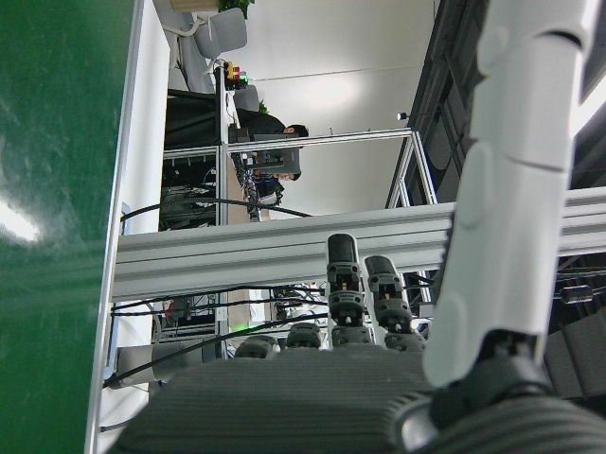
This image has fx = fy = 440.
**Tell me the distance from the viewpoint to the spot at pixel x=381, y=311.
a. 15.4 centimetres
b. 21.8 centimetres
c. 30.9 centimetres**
b

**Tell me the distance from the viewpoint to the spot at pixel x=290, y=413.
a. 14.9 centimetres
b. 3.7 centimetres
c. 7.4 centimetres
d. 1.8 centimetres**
c

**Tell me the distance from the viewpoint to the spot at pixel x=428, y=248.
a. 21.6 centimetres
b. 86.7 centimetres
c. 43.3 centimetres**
c

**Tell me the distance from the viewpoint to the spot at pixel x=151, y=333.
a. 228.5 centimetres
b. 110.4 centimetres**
b

